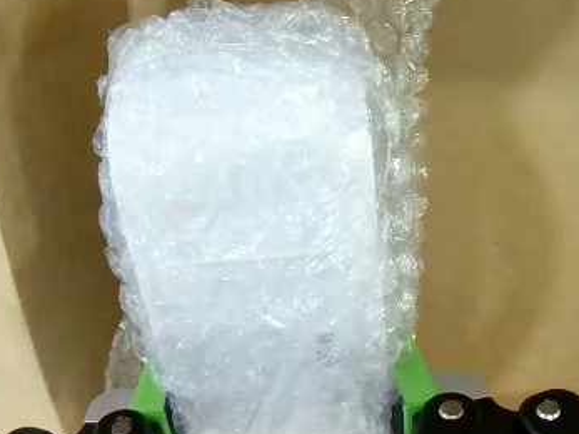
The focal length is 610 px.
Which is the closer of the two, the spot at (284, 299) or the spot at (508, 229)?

The spot at (284, 299)

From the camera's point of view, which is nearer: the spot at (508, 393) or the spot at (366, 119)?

The spot at (366, 119)

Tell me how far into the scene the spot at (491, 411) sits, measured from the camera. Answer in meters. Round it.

0.11 m

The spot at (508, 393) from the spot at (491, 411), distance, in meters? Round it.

0.15 m

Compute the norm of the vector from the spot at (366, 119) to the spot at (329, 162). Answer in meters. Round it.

0.01 m

